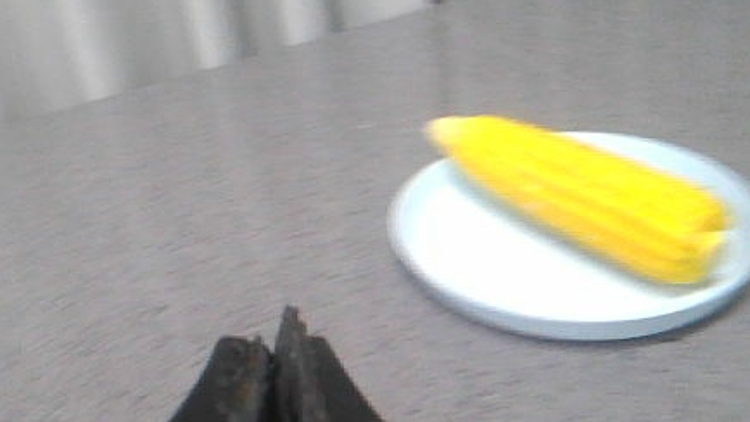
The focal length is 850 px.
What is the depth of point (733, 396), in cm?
35.4
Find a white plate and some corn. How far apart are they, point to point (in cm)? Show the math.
White plate: pixel (507, 274), depth ≈ 44.3 cm
Corn: pixel (638, 217), depth ≈ 40.4 cm
Difference in the image plane ≈ 5.9 cm
Depth difference = 44.3 - 40.4 = 3.9 cm
Distance = √(difference in the image plane² + depth difference²) = √(5.9² + 3.9²) = 7.1 cm
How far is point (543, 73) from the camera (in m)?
0.66
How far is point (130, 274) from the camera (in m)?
0.51
